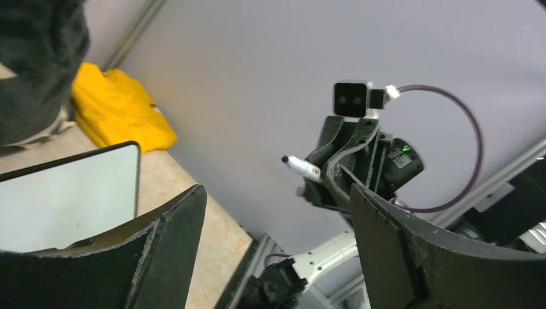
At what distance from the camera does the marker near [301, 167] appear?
20.6 centimetres

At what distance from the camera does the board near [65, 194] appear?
29.1 centimetres

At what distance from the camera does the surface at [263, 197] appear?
86.8 centimetres

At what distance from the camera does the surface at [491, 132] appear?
70.8 centimetres

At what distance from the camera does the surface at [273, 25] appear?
77.0 centimetres

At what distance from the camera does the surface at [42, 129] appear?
46.0 centimetres

